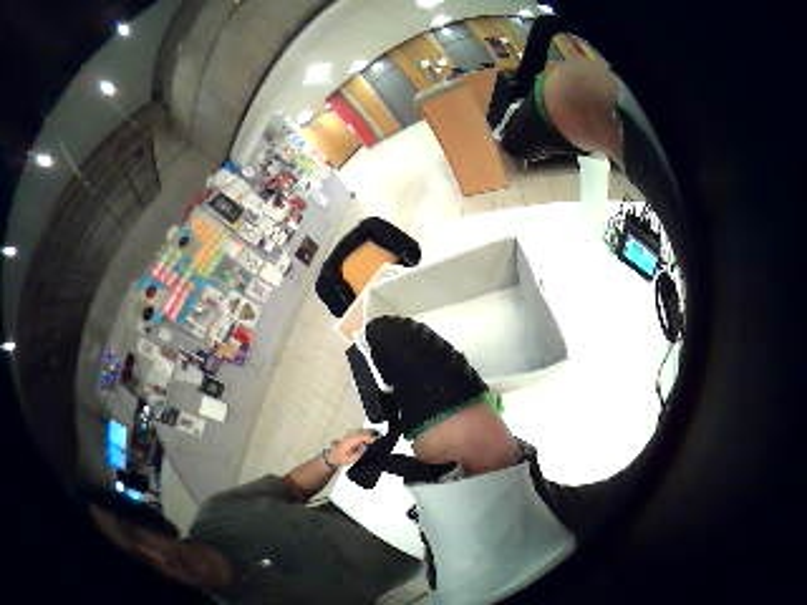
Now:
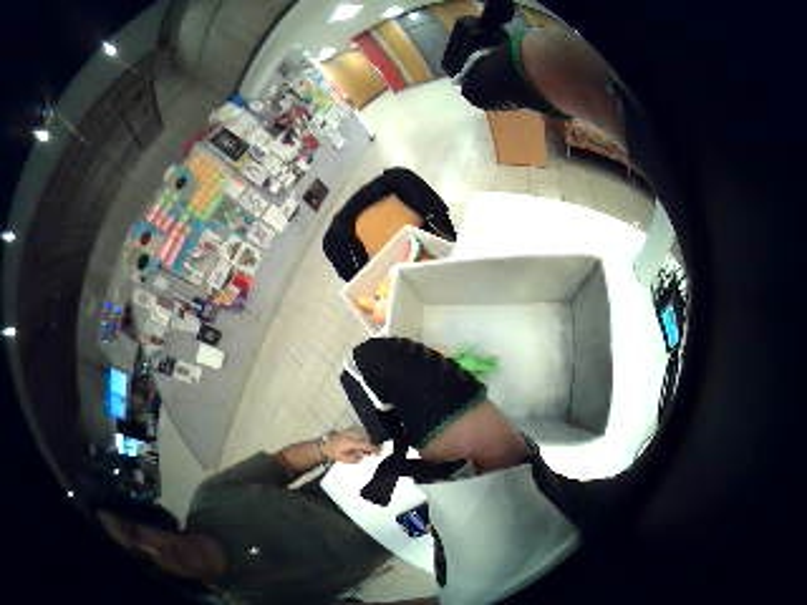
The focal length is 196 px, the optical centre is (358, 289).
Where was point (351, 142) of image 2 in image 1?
[334, 200]
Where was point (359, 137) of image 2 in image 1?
[340, 195]
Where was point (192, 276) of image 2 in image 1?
[196, 330]
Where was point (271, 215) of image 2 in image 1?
[267, 272]
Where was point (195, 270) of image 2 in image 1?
[198, 325]
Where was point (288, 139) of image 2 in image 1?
[278, 202]
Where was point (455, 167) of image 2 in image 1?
[425, 209]
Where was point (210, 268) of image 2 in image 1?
[212, 322]
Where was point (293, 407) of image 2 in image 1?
[302, 454]
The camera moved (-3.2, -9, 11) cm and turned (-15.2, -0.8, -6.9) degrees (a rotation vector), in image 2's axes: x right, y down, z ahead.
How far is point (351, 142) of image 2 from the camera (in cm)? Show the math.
Same point in image 1: (334, 200)
Lens distortion: too large to triangulate
Depth by eye: about 251.1 cm
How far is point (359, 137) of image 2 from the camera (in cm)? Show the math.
Same point in image 1: (340, 195)
Lens distortion: too large to triangulate
Depth by eye: about 257.4 cm
